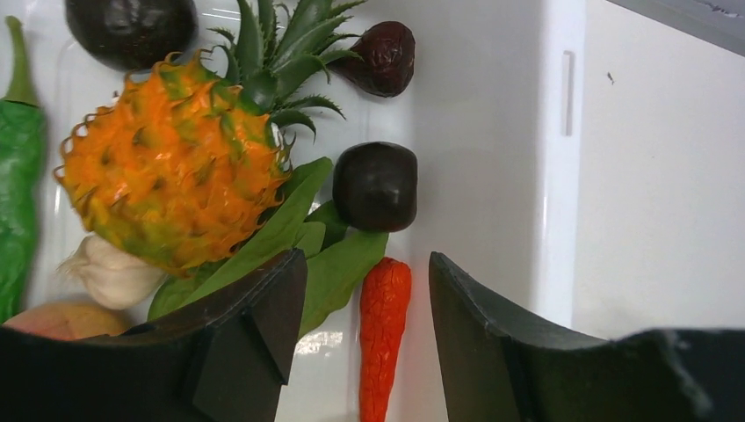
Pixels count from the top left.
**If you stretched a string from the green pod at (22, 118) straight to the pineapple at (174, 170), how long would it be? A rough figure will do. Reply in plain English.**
0.13 metres or so.

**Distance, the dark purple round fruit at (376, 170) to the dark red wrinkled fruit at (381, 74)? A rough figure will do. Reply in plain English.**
About 0.07 metres.

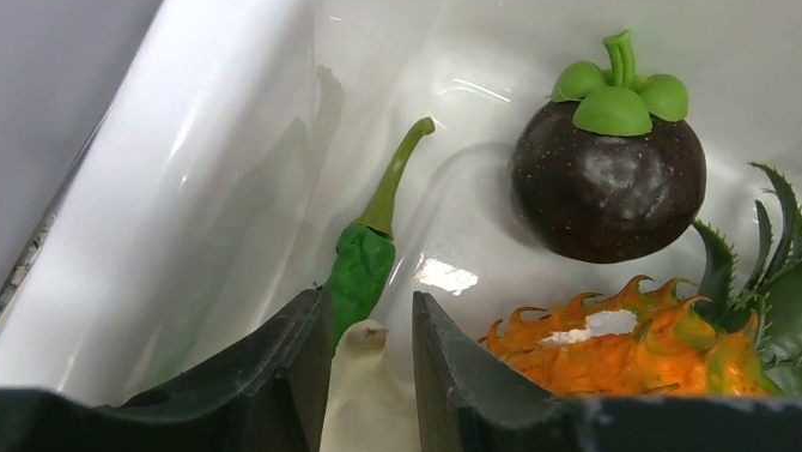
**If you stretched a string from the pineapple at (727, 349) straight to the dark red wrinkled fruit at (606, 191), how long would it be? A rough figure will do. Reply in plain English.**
0.05 metres or so.

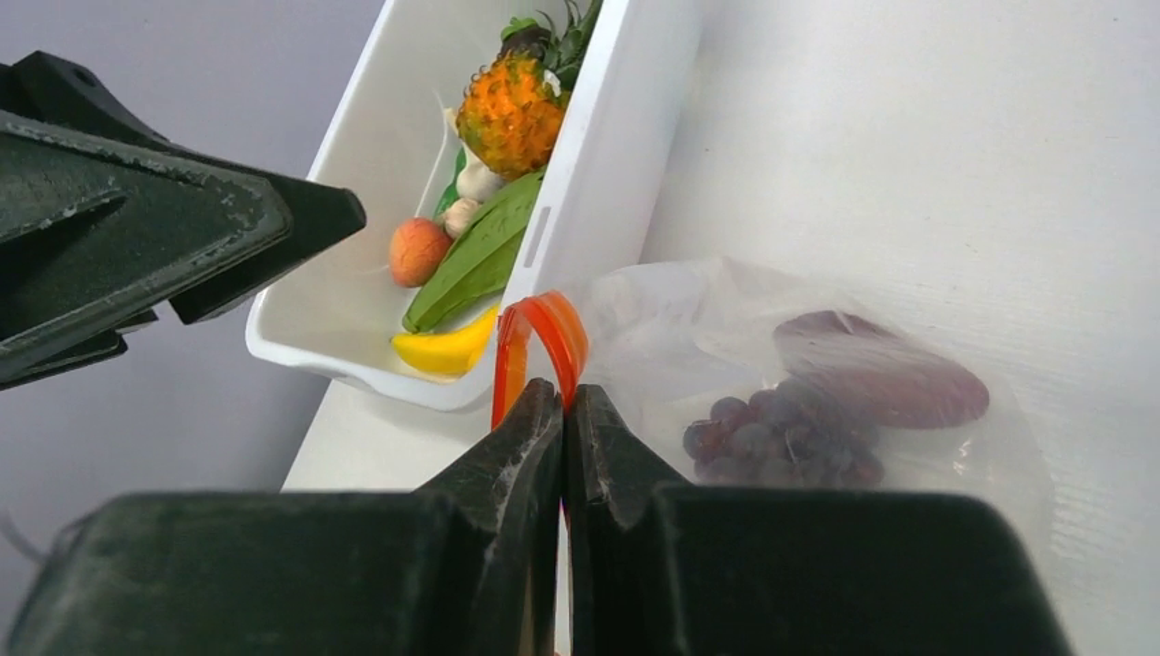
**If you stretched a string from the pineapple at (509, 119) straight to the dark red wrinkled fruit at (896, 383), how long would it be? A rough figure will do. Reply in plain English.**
0.36 metres or so.

